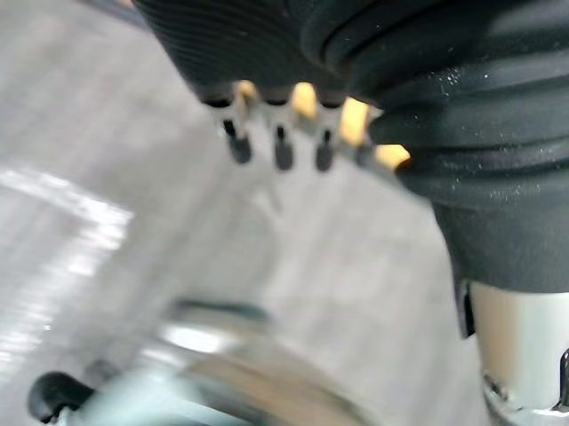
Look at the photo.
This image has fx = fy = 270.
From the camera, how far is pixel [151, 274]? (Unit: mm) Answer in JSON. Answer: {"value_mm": 531}
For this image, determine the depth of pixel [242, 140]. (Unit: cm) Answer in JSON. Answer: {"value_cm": 16.1}
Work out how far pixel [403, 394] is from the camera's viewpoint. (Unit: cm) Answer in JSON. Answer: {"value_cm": 60.1}
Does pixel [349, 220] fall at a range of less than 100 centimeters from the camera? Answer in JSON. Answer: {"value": true}
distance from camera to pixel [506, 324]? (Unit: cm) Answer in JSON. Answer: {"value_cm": 7.8}
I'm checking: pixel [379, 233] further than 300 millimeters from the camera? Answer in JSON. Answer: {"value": true}
